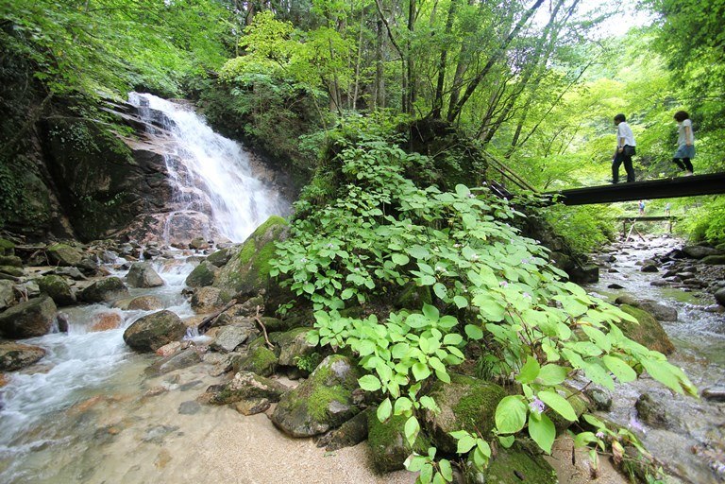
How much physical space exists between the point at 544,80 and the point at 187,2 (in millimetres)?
6954

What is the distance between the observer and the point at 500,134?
8.79 m

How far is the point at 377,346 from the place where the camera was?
214cm

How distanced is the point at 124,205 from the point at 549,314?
13744mm

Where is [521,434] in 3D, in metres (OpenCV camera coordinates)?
(1.08, 1.31, 2.05)

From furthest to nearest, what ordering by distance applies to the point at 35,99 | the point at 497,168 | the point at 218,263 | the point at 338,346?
the point at 35,99
the point at 218,263
the point at 497,168
the point at 338,346

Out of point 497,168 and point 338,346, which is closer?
point 338,346

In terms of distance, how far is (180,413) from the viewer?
2.77 metres

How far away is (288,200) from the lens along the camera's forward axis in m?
16.0

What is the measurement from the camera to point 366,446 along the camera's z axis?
2.18 m

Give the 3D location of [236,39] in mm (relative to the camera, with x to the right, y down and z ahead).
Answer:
(-5824, -9357, 13867)

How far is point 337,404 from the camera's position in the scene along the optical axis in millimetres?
2402

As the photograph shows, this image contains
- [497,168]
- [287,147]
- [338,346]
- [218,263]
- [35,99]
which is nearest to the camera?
[338,346]

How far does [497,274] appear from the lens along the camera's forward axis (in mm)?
2328

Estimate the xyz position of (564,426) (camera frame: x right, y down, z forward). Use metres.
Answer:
(1.52, 1.38, 2.25)

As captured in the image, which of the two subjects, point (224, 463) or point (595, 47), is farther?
point (595, 47)

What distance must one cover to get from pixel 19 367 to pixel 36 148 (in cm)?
986

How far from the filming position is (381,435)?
2043 mm

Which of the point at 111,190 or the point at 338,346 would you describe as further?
the point at 111,190

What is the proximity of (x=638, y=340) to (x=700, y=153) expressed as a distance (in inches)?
235

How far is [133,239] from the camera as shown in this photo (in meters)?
10.6

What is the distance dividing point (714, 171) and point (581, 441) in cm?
870

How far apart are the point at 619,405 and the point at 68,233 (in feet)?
46.9
